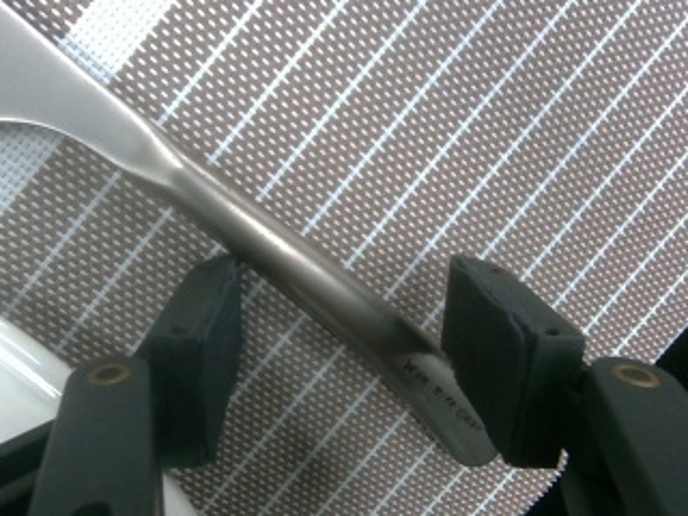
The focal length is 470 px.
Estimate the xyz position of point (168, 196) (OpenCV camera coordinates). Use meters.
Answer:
(-0.036, -0.013, 0.094)

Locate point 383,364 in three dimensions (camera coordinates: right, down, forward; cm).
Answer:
(0.9, 2.5, 11.0)

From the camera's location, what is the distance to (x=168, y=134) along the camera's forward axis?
95 mm

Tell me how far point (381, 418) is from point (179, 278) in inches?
2.42

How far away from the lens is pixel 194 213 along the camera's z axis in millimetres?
96

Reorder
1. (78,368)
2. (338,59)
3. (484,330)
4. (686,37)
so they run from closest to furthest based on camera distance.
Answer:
(78,368) < (484,330) < (338,59) < (686,37)

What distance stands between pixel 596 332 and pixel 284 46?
109mm

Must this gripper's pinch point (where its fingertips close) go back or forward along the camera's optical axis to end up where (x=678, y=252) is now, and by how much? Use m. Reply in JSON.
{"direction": "forward", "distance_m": 0.021}

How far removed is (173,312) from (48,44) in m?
0.06

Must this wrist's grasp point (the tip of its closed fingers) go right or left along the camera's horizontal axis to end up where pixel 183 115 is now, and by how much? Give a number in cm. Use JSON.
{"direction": "left", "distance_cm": 3.2}

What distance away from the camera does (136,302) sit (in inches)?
3.89

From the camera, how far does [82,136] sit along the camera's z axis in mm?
88

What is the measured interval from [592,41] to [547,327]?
0.08m

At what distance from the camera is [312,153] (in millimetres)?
105

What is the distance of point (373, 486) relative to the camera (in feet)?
0.41

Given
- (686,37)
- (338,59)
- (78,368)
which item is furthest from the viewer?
(686,37)

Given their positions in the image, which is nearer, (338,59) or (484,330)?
(484,330)

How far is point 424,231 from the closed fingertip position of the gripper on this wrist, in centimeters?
2.4

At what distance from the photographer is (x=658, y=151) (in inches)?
5.00

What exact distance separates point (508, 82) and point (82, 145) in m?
0.10

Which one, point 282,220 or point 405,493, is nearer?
point 282,220

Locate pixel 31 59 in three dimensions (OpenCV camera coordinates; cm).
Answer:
(-6.1, -3.9, 8.5)

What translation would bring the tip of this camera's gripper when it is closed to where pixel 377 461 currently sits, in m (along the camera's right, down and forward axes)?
(0.010, 0.046, 0.009)

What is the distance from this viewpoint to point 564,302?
0.418 ft

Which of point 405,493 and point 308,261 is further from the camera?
point 405,493

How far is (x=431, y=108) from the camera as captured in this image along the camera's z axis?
110 mm
